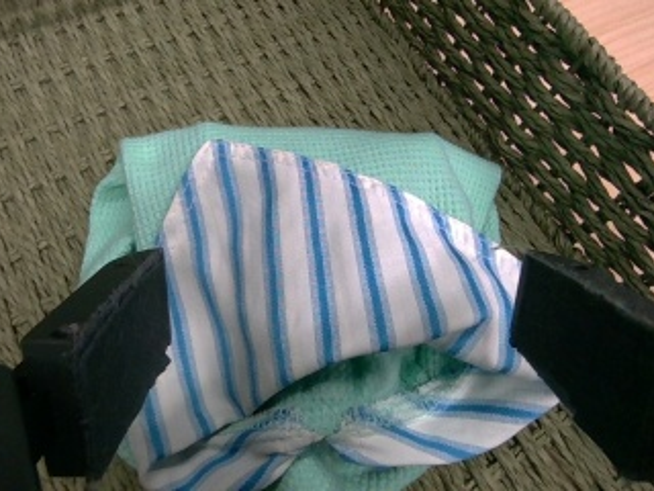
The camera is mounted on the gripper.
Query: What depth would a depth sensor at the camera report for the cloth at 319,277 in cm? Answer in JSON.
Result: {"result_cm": 13.4}
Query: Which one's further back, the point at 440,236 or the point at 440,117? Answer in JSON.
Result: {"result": "point at 440,117"}
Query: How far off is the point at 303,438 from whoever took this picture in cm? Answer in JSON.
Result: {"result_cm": 13.7}
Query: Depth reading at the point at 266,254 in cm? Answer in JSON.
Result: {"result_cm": 13.6}
